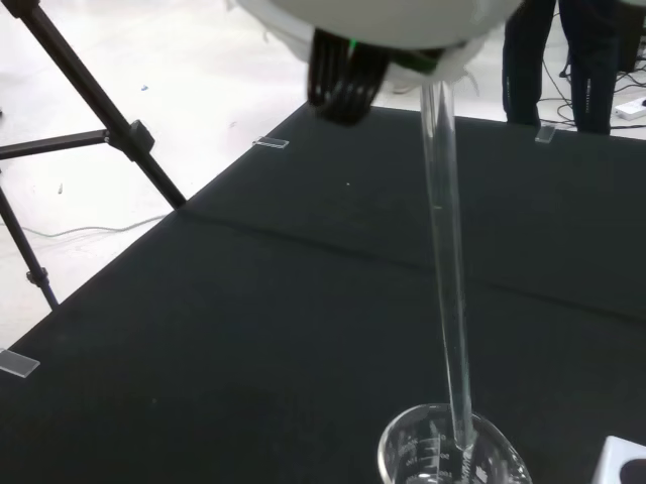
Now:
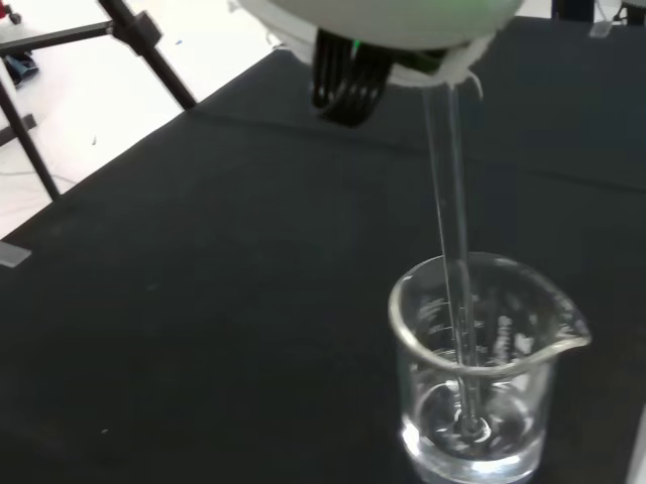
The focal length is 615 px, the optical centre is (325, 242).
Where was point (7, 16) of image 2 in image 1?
out of view
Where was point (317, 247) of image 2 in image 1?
[303, 357]
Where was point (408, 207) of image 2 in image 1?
[382, 316]
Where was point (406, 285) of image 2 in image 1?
[390, 433]
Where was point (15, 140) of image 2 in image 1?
out of view
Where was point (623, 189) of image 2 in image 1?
[566, 301]
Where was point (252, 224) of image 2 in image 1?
[243, 332]
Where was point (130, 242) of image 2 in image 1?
[132, 351]
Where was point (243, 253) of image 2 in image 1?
[236, 363]
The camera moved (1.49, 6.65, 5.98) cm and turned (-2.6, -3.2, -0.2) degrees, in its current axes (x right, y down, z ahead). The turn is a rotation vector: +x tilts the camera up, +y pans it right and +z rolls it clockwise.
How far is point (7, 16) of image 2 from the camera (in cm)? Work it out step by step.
Same point in image 1: out of view, so can't triangulate
Depth ≈ 319.0 cm
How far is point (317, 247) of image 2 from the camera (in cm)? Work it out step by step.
Same point in image 1: (303, 357)
Lens distortion: small
Without the rotation = (303, 357) rotated by (2.6, 3.2, 0.2) degrees = (337, 328)
Parallax in y = 328 - 247 = 81 px
Pixels from centre = 328 - 242 = 86 px
Depth = (focal length * move down - pixels from centre * move ahead) / parallax = (615 * 6.65 - 86 * 5.98) / 81 = (4089.75 - 514.28) / 81 = 3575.47 / 81 = 44.1 cm
